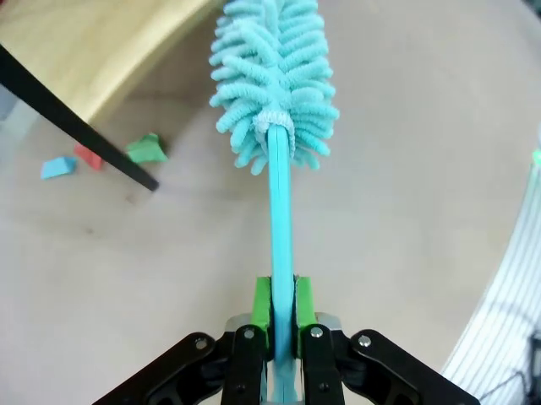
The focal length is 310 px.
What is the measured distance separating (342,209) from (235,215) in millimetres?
110

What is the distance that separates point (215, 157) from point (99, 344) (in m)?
0.240

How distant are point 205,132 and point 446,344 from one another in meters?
0.373

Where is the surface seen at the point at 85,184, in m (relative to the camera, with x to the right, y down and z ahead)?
(-0.206, -0.026, 0.291)

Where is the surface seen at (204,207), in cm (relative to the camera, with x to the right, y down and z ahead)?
(-7.0, -0.1, 30.0)

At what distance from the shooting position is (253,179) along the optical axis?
1.012ft

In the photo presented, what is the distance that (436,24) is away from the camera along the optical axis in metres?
0.367

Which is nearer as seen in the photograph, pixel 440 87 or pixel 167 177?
pixel 167 177

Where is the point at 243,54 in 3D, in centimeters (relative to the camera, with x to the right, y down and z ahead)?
(-1.5, -7.3, 13.3)

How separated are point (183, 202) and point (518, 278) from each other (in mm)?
645

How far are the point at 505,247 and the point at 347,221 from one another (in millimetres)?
242

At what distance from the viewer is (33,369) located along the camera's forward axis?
9.91 inches

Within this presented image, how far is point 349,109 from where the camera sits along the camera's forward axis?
1.082 feet

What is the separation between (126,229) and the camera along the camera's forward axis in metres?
0.289

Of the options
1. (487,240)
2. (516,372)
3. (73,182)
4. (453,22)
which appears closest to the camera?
(73,182)

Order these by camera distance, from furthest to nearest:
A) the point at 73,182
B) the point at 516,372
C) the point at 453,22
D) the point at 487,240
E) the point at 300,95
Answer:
the point at 516,372, the point at 453,22, the point at 487,240, the point at 73,182, the point at 300,95

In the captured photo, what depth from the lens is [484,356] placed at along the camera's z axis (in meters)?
0.452

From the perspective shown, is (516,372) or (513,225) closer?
(513,225)

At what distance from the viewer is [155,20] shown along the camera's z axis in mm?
150

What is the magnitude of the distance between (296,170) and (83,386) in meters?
0.348

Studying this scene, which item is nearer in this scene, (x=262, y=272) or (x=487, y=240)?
(x=262, y=272)

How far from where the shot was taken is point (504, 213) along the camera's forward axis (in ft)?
1.104

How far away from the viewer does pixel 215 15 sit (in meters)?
0.333
